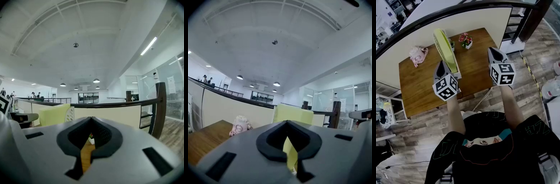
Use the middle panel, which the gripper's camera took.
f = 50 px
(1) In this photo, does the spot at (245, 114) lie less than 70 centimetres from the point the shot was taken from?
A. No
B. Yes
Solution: B. Yes
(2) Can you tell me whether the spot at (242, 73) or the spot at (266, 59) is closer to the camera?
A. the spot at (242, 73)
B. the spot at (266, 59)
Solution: B. the spot at (266, 59)
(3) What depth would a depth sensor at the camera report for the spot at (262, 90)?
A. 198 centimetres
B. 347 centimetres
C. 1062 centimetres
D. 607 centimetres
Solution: D. 607 centimetres
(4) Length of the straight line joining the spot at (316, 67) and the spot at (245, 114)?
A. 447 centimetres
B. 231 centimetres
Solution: B. 231 centimetres
